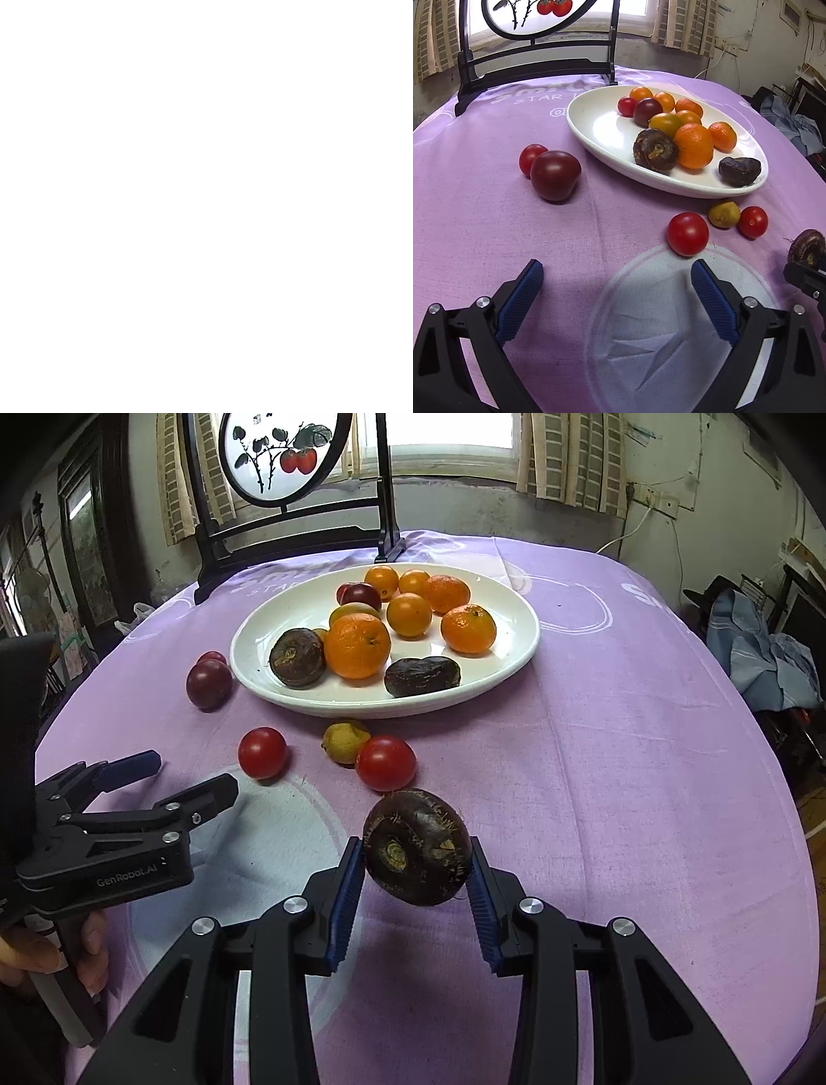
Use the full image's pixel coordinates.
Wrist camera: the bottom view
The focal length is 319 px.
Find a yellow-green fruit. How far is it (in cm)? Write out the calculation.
Position in the image: (344, 740)
Edge pixels: (332, 759), (354, 724)
Apparent span = sqrt((354 - 332)^2 + (759 - 724)^2) = 41 px
Actual span ≈ 2.3 cm
Depth = focal length * actual span / apparent span = 319 * 2.3 / 41 = 17.9 cm
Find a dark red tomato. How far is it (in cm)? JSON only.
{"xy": [208, 684], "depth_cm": 20.5}
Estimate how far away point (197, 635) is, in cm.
30.7
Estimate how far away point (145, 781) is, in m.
0.180
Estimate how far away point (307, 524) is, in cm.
85.8
